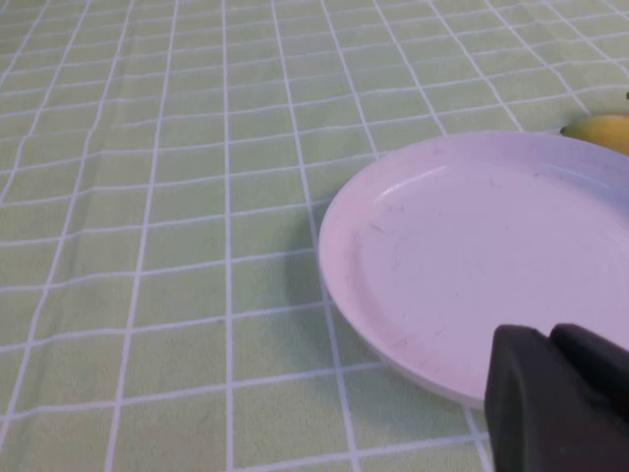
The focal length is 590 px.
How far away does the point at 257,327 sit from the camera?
28.5cm

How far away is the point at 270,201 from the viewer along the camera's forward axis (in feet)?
1.175

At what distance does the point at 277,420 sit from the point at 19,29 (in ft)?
1.749

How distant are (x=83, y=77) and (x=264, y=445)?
1.270 ft

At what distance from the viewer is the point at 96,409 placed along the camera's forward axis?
0.259m

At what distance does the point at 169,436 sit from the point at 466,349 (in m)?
0.131

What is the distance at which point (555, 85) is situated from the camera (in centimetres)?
42.7

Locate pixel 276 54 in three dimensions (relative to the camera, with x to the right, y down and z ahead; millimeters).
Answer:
(-29, -165, 505)

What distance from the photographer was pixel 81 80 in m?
0.500

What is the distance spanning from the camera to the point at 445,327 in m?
0.272

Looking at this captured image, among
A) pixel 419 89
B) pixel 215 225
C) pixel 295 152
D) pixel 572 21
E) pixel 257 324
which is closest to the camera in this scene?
pixel 257 324

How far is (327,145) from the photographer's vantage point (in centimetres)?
39.8

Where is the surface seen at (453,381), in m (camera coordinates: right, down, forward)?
(0.059, 0.055, 0.249)

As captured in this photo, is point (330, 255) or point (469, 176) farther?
point (469, 176)

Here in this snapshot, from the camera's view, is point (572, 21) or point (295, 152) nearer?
point (295, 152)

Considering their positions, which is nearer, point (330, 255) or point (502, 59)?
point (330, 255)

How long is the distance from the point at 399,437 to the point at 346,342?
5.2 cm

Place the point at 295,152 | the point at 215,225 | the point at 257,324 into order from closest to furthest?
the point at 257,324 < the point at 215,225 < the point at 295,152

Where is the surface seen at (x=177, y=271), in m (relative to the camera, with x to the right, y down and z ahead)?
(-0.072, 0.012, 0.319)

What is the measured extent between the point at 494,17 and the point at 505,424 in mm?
510

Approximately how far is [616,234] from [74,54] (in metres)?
0.467

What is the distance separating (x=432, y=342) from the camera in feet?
0.874

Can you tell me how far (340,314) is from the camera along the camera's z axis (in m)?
0.285
